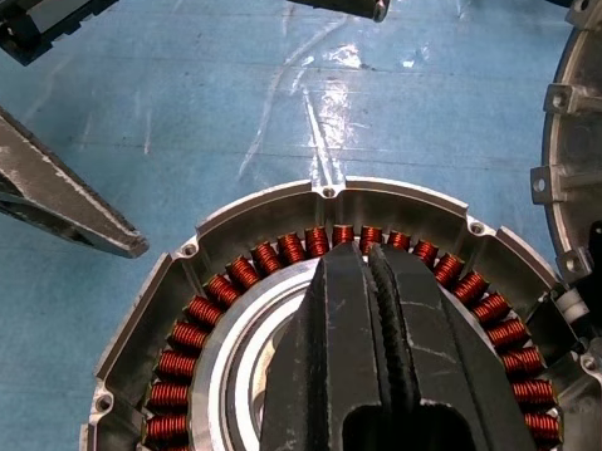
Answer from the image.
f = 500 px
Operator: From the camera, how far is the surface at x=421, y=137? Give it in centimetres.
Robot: around 17.1 cm
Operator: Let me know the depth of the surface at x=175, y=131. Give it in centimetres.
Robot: around 17.5 cm
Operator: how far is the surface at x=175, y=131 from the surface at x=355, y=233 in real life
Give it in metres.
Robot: around 0.084 m
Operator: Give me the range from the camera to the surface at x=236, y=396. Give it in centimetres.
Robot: around 10.0 cm
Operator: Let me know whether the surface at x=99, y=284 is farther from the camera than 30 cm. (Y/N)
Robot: N
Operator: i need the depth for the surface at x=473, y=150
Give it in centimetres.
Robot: around 16.8 cm
